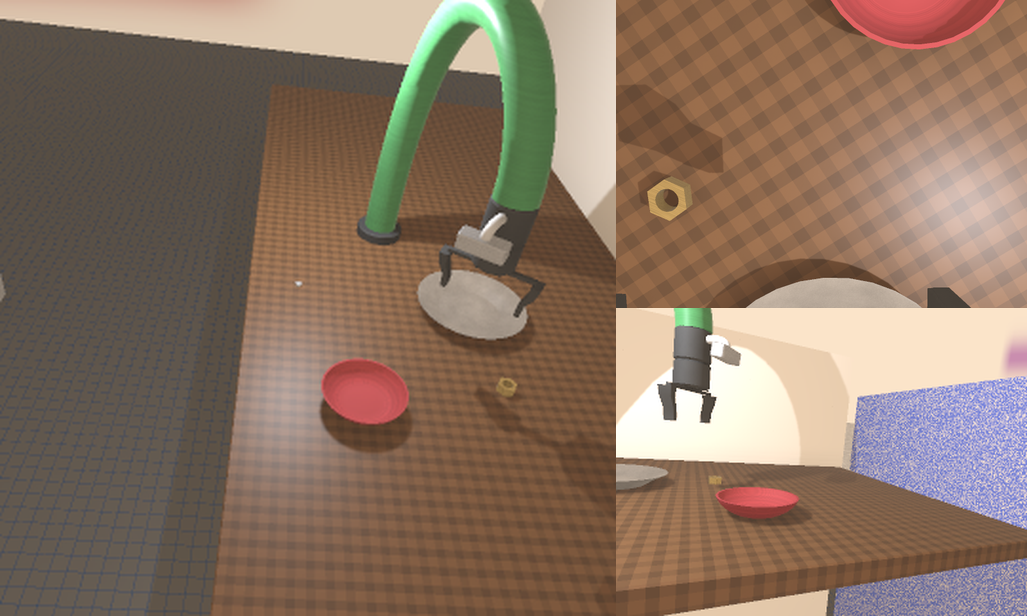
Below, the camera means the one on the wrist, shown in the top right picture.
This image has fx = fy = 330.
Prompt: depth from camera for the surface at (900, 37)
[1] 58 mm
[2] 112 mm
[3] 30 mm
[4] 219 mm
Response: [4] 219 mm

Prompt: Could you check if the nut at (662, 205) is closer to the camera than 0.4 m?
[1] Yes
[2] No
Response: [1] Yes

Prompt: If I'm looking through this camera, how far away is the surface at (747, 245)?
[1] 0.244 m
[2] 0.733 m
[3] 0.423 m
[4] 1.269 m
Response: [1] 0.244 m

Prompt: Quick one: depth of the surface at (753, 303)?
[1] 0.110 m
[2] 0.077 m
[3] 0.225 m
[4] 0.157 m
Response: [3] 0.225 m

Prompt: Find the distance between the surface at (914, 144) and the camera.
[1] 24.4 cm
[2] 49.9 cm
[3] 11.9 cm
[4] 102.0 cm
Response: [1] 24.4 cm

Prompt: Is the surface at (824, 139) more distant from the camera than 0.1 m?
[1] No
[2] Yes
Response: [2] Yes

